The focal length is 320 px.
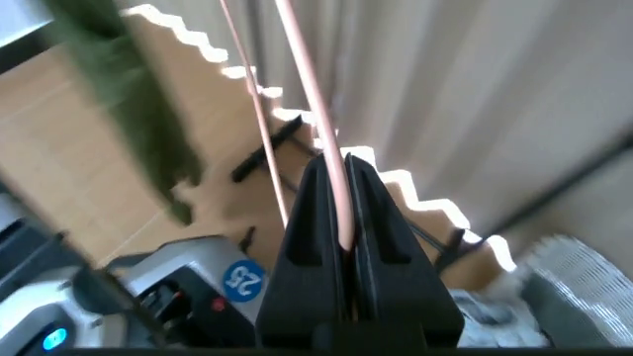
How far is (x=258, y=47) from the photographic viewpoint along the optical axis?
3.849 ft

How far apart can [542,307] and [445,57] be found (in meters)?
0.655

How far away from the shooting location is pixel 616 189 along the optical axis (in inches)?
26.92

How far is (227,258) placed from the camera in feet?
2.519

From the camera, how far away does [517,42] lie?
22.22 inches

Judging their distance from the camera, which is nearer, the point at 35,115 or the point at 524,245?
the point at 524,245

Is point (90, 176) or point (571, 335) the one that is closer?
point (571, 335)

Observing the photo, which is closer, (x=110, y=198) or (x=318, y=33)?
(x=318, y=33)

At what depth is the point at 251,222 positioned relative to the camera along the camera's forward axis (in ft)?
3.698

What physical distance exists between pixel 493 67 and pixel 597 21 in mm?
163

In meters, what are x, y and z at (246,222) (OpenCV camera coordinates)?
(-0.255, 0.157, 1.126)

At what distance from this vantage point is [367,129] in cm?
113.5

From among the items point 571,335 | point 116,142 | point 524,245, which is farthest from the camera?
point 116,142

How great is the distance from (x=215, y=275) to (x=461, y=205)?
83.0 centimetres

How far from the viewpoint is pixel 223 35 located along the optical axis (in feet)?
4.212

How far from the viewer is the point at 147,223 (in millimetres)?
1104

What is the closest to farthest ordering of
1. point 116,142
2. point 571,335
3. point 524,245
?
point 571,335
point 524,245
point 116,142

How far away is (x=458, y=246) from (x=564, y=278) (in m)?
0.370

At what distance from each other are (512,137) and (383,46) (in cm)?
39.8

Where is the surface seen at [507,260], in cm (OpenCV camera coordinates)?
(62.9, 27.3, 105.7)

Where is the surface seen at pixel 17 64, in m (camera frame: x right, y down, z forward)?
(-1.404, -0.530, 1.442)

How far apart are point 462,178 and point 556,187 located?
266 millimetres

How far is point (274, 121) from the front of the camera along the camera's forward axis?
133.5 centimetres
